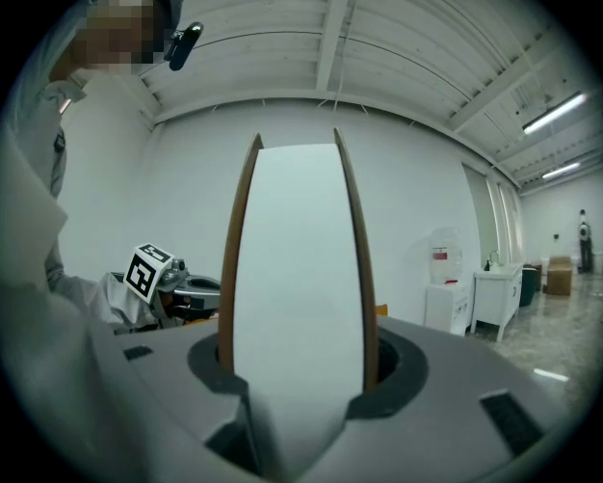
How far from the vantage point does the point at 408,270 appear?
3.461 feet

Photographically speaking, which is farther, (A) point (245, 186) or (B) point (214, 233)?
(B) point (214, 233)

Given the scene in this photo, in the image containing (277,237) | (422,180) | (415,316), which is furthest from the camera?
(422,180)

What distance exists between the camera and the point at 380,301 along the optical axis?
1019mm

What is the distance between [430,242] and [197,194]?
2.054 meters

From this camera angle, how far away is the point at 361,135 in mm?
1172

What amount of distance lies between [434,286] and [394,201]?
81.5 centimetres

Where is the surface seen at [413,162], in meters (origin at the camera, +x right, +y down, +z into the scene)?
(1.173, -0.824, 1.175)

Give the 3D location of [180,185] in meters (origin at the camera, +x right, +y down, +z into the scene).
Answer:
(-1.096, -0.501, 1.045)

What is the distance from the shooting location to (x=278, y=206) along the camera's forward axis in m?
0.078

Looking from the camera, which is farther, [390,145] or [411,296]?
[390,145]

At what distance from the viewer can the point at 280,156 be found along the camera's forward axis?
0.093 m

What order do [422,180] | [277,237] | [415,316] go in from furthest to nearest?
1. [422,180]
2. [415,316]
3. [277,237]

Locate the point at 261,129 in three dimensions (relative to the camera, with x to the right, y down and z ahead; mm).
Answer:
(-376, -1042, 1130)

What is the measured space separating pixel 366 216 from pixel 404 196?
0.468 metres

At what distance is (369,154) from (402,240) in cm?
82.9

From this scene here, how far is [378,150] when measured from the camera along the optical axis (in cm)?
116.2

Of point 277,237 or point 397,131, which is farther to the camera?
point 397,131

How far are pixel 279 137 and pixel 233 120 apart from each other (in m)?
0.571

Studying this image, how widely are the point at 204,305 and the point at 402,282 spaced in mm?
1322

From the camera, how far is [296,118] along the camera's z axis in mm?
1160

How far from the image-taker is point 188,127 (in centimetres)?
111.8

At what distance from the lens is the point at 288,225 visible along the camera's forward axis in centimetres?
7.4
